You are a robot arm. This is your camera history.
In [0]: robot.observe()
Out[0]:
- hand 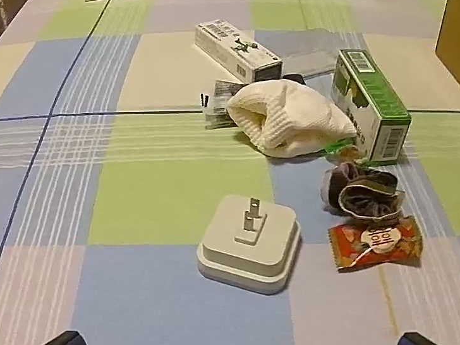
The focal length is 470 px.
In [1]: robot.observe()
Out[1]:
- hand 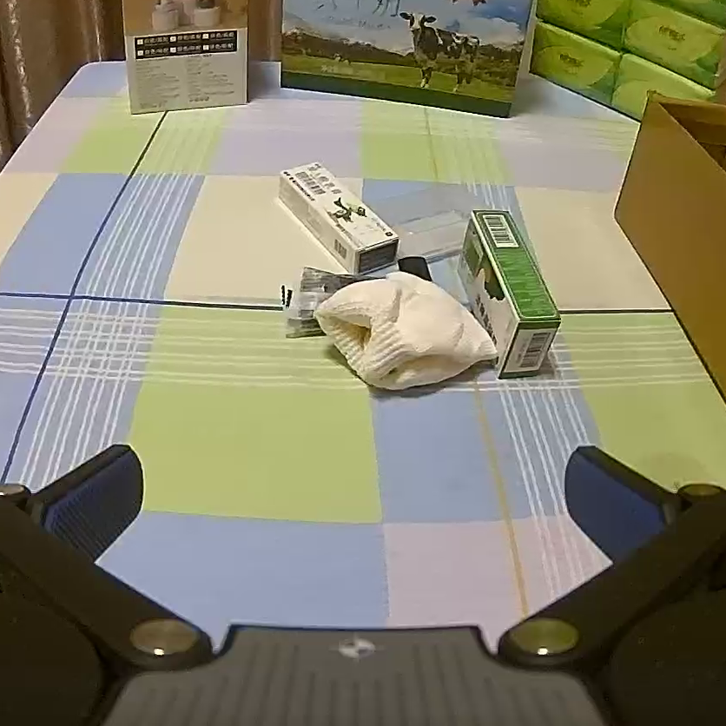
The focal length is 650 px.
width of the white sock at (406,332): 3 inches
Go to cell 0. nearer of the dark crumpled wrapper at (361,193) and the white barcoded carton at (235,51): the dark crumpled wrapper
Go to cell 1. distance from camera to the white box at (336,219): 20 inches
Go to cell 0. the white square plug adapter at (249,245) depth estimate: 12 inches
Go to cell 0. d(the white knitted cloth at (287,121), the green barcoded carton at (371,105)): 3 inches
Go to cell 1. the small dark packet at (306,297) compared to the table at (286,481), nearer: the table
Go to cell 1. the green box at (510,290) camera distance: 16 inches
